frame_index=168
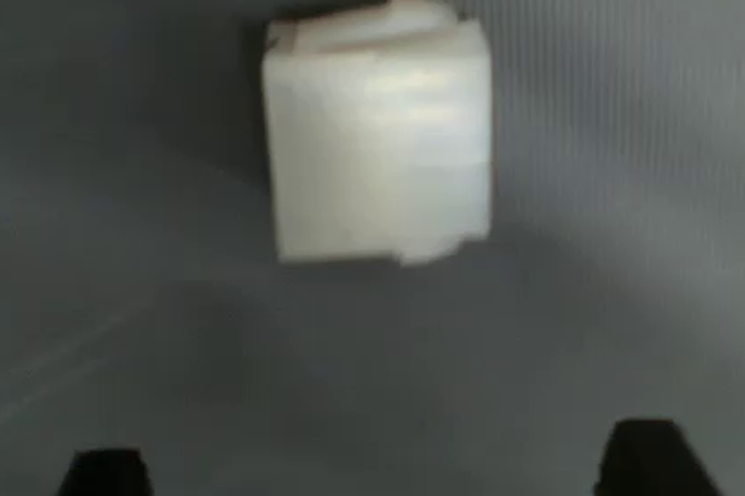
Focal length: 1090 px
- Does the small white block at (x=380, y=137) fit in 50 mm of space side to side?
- yes
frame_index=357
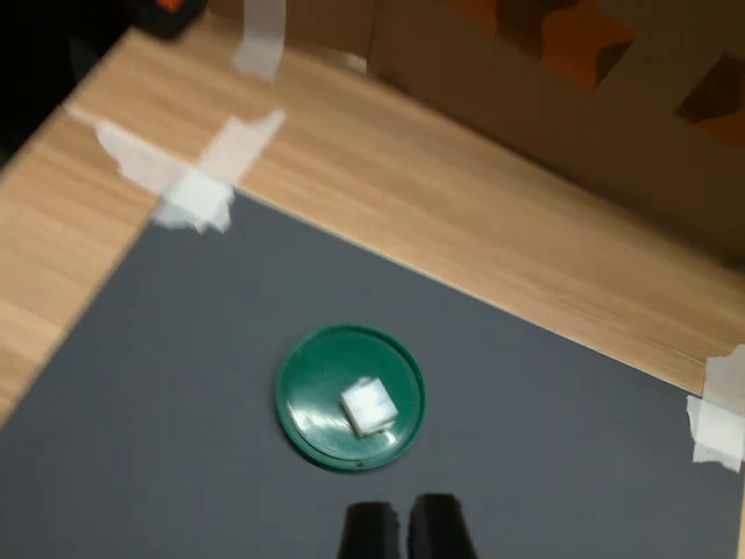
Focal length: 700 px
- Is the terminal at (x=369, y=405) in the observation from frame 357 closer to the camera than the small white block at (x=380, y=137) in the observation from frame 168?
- no
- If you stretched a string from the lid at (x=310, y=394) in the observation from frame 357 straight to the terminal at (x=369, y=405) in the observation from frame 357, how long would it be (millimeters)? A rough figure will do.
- 35 mm
